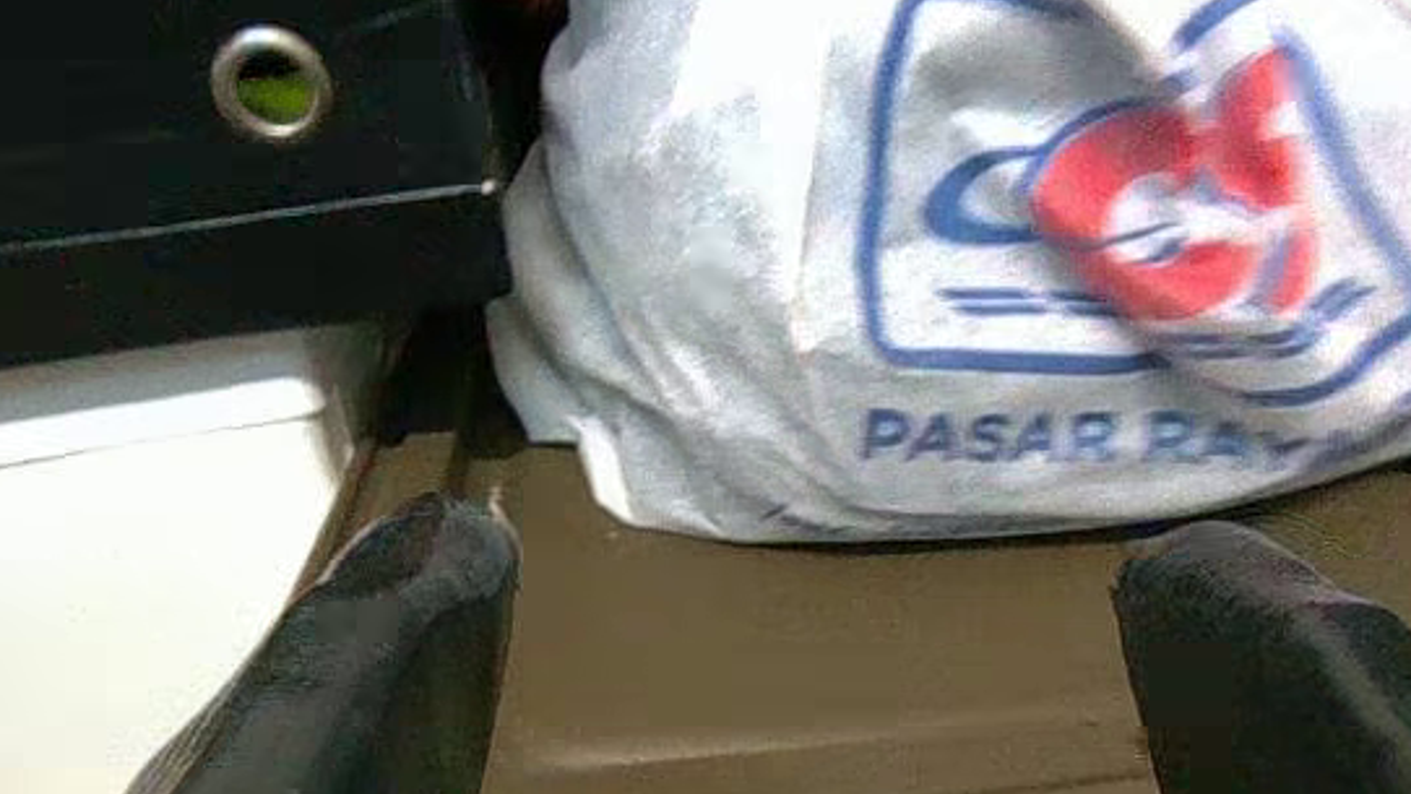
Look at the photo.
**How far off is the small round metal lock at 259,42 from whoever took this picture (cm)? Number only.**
24.8

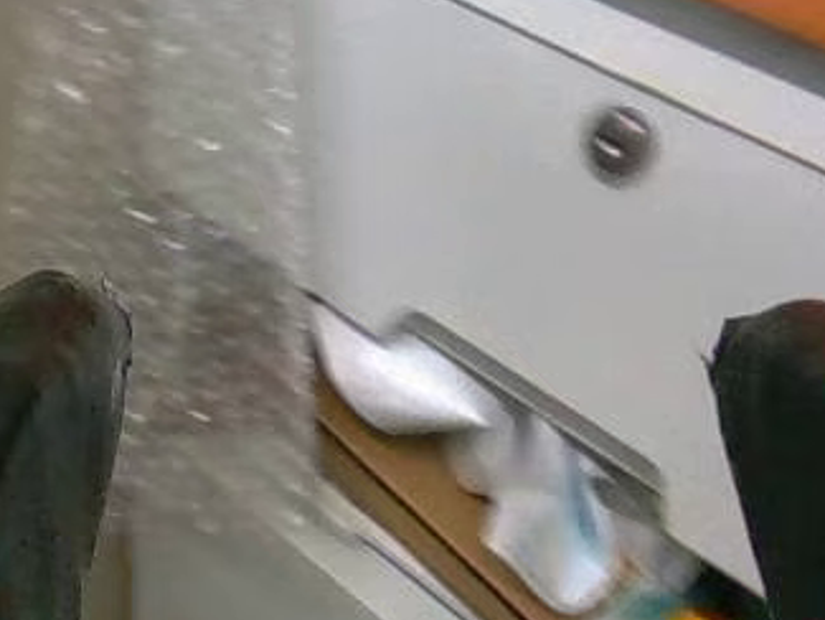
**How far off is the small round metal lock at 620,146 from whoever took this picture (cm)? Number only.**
28.5

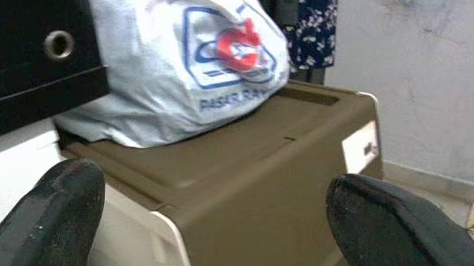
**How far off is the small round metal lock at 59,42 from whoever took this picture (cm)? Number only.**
31.4

